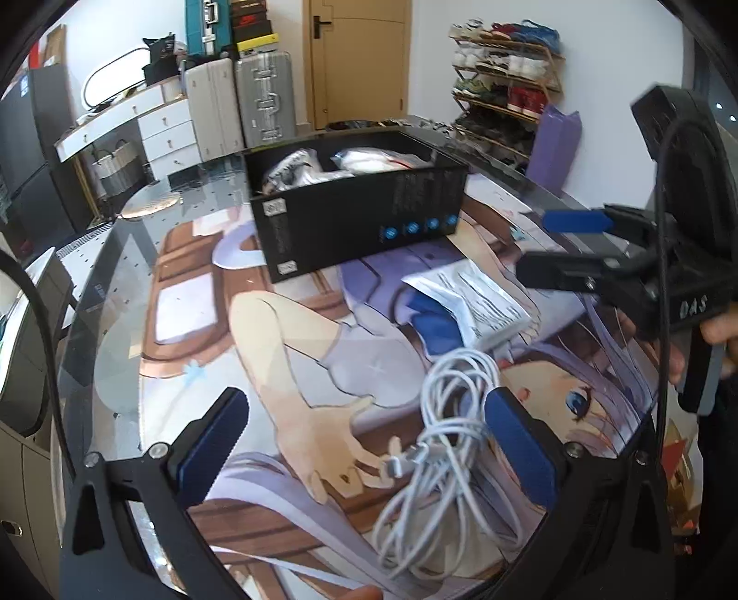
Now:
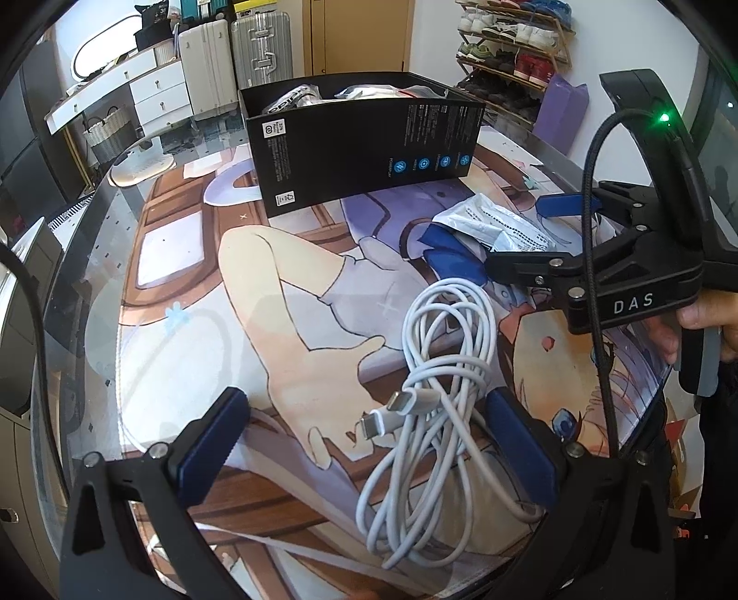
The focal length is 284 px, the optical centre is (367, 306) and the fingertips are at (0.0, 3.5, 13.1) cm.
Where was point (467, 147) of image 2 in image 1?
[454, 207]
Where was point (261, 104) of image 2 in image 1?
[262, 168]
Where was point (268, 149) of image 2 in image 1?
[270, 224]
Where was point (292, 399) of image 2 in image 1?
[296, 448]
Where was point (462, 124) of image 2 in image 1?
[447, 187]
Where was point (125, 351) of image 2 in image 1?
[147, 400]
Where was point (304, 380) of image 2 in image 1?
[306, 433]
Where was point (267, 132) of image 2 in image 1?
[269, 211]
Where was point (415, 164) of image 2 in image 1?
[405, 229]
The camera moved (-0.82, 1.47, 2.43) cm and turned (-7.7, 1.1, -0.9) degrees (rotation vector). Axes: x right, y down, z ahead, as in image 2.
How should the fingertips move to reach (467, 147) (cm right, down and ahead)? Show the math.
Same point in image 1: (454, 207)
Lens distortion: too large to triangulate
Estimated depth: about 19.9 cm
Right of the camera: about 8.4 cm
Down from the camera: about -13.3 cm
From the fingertips = (right, down, depth) - fingertips = (8.4, -13.3, 19.9) - (0.0, 3.5, 13.1) = (8.4, -16.8, 6.8) cm
Between the fingers? no
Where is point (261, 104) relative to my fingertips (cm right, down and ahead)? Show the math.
Same point in image 1: (262, 168)
Lens distortion: too large to triangulate
Estimated depth: about 19.5 cm
Right of the camera: about -9.6 cm
Down from the camera: about -18.3 cm
From the fingertips = (right, down, depth) - fingertips = (-9.6, -18.3, 19.5) - (0.0, 3.5, 13.1) = (-9.6, -21.8, 6.4) cm
Between the fingers? no
